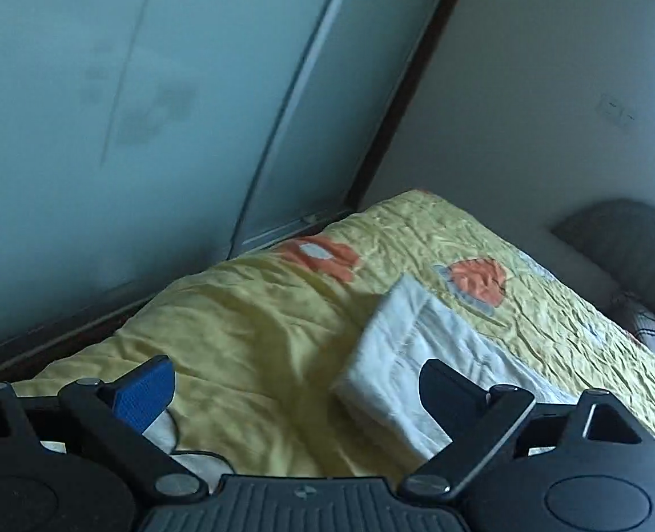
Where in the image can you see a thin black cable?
(195,450)

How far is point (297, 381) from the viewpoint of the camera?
0.273 meters

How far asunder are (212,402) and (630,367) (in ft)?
2.466

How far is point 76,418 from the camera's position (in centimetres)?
7.4

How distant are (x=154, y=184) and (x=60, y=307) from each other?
27.7 cm

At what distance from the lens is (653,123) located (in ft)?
4.005

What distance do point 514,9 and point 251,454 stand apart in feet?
5.718

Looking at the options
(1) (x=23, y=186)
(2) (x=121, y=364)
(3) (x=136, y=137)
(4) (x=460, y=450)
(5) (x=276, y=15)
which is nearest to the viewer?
(4) (x=460, y=450)

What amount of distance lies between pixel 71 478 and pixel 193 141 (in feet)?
2.453

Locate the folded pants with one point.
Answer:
(418, 353)

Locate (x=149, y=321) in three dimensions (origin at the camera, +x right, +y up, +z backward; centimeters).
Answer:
(-12.5, -3.9, -28.2)

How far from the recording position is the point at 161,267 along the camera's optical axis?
0.869m

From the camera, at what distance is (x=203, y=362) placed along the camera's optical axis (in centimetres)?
26.1

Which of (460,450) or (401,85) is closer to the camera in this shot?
(460,450)

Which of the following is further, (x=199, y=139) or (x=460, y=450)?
(x=199, y=139)

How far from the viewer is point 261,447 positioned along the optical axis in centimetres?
22.9

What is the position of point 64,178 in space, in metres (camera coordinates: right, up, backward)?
(-0.369, 0.124, -0.514)

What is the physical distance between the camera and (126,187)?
64.1cm

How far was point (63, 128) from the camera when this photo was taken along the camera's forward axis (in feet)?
1.525
